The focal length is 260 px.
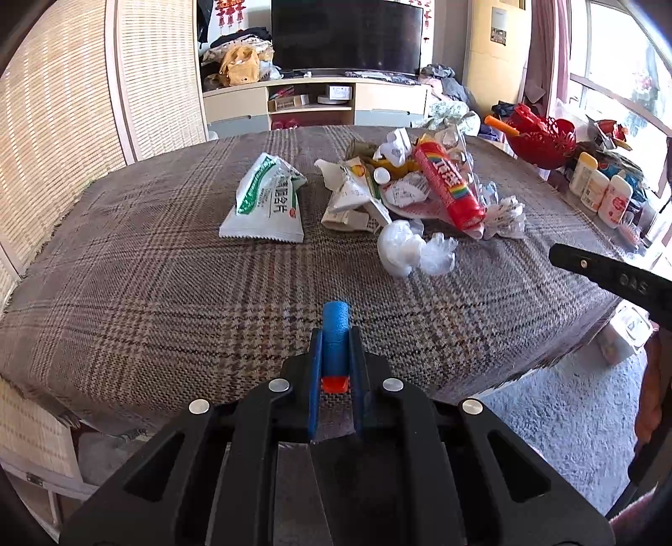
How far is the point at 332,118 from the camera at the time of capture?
142.9cm

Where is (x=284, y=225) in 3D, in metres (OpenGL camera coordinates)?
(-0.044, 0.038, -0.207)

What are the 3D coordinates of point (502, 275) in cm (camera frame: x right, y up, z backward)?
(14.0, -0.3, -18.9)

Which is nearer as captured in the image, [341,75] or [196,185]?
[196,185]

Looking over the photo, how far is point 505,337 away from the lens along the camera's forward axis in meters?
0.147

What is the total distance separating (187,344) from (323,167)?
23.2 centimetres

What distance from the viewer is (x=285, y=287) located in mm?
176

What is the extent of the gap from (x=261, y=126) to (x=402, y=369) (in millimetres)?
1536

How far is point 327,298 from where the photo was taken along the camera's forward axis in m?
0.170

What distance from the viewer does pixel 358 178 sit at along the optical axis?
9.23 inches

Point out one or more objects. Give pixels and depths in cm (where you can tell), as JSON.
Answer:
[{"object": "clear plastic bag", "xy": [414, 248]}, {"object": "counter", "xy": [147, 294], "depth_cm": 16.7}, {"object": "woven screen", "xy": [55, 125]}, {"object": "red basket", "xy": [539, 139], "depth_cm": 38.8}, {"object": "dark television", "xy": [346, 35]}, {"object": "rainbow band", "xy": [454, 190]}]

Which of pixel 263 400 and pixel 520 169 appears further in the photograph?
pixel 520 169

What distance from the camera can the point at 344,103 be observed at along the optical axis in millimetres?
1331

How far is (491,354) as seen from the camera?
14.0 centimetres

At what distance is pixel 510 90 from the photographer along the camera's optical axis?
118.6 cm

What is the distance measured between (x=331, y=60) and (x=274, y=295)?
1.863 m
